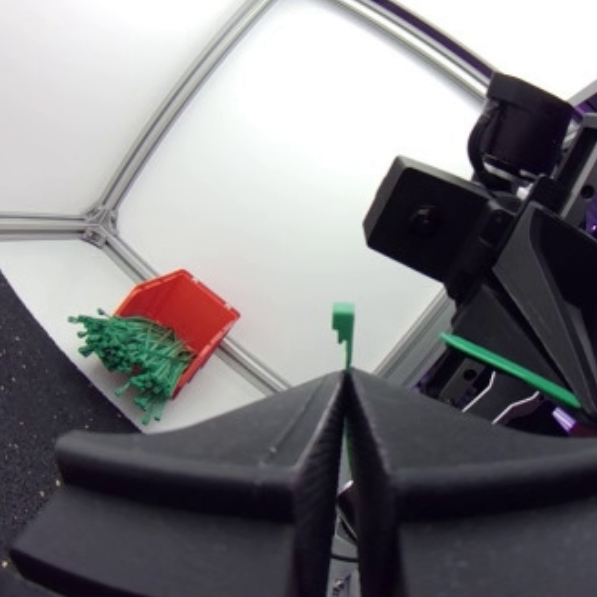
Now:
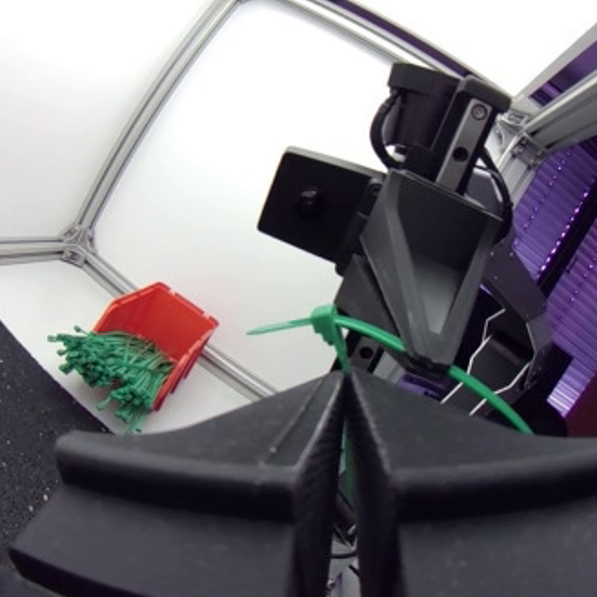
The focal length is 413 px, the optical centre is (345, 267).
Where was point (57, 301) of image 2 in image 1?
[76, 281]
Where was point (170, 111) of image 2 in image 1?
[204, 98]
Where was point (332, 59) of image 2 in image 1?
[372, 59]
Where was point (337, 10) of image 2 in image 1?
[379, 9]
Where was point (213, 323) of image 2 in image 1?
[235, 314]
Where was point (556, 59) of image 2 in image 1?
[596, 80]
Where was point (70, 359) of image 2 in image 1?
[90, 342]
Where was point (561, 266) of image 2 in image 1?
hidden
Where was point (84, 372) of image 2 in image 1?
[104, 356]
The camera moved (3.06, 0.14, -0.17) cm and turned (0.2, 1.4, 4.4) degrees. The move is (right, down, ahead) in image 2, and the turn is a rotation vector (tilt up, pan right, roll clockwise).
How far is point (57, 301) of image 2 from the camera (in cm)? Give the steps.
Same point in image 1: (76, 281)
Lens distortion: too large to triangulate
Depth ≈ 63.3 cm
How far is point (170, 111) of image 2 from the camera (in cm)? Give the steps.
Same point in image 1: (204, 98)
Lens distortion: too large to triangulate
Depth ≈ 81.2 cm
